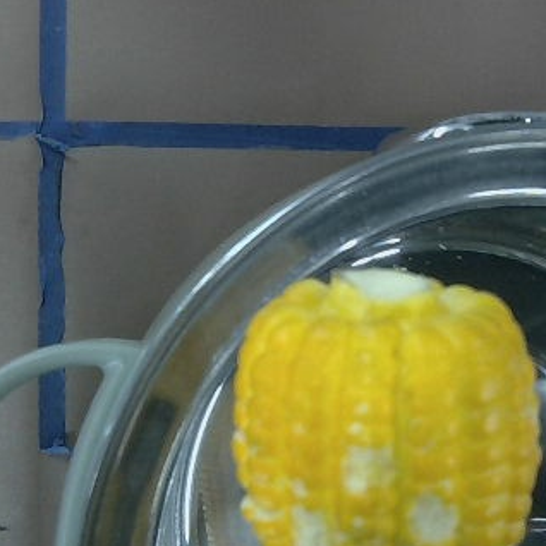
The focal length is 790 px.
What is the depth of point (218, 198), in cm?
31.5
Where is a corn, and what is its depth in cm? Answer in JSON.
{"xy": [387, 454], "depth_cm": 12.4}
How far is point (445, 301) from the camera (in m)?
0.134
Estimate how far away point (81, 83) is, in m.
0.306
